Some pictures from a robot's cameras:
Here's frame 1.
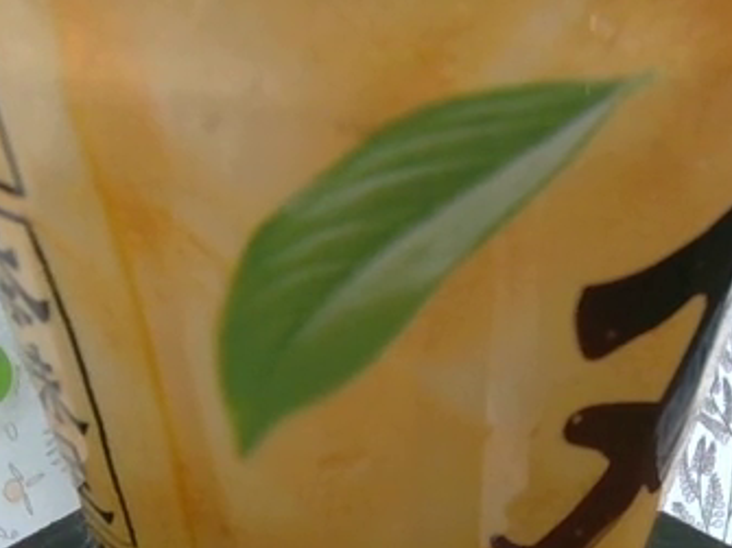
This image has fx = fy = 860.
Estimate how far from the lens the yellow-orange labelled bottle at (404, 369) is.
The camera sees the yellow-orange labelled bottle at (404, 369) at a depth of 0.056 meters.

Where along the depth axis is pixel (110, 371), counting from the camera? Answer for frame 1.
The photo places pixel (110, 371) at a depth of 0.060 meters.

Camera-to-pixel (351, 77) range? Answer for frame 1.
Pixel (351, 77) sits 0.046 meters from the camera.

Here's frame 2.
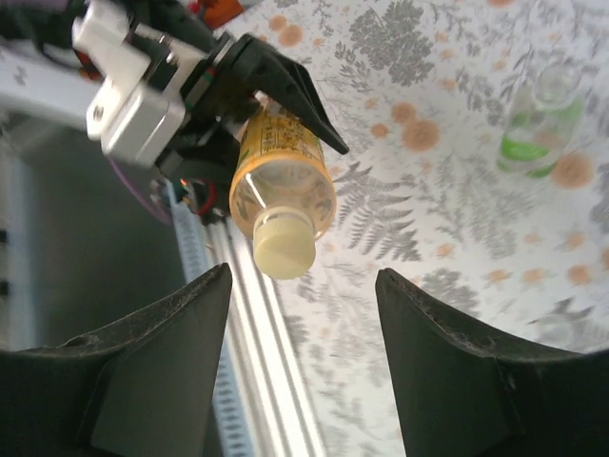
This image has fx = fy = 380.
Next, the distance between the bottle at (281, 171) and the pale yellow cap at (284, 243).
The actual distance between the bottle at (281, 171) and the pale yellow cap at (284, 243) is close to 0.046 meters.

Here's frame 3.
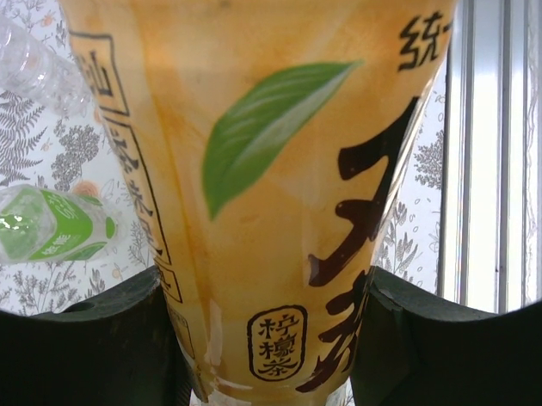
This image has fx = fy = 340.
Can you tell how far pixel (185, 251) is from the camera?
The depth of pixel (185, 251) is 0.069 meters.

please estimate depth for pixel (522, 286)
Pixel (522, 286) has a depth from the camera of 0.276 meters.

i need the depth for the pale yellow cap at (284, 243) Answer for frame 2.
The pale yellow cap at (284, 243) appears at a camera distance of 0.189 meters.

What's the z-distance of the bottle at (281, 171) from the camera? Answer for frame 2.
The bottle at (281, 171) lies at roughly 0.213 meters from the camera.

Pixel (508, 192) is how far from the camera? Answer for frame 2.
Pixel (508, 192) has a depth from the camera of 0.434 meters.

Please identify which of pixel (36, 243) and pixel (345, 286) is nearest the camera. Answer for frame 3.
Of pixel (36, 243) and pixel (345, 286), the shallower in depth is pixel (345, 286).

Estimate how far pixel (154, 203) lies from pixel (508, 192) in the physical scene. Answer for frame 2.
The actual distance between pixel (508, 192) and pixel (154, 203) is close to 0.517 meters.

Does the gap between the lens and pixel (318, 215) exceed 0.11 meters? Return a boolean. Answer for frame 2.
true

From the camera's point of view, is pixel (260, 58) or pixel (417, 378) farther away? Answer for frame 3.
Out of pixel (417, 378) and pixel (260, 58), the one further from the camera is pixel (417, 378).

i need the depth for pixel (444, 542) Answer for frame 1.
The range from the camera to pixel (444, 542) is 0.065 meters.

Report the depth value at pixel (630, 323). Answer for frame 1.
The depth of pixel (630, 323) is 0.057 meters.

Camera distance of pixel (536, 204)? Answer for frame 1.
The camera sees pixel (536, 204) at a depth of 0.051 meters.

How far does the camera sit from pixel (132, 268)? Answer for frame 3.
The depth at pixel (132, 268) is 0.360 meters.

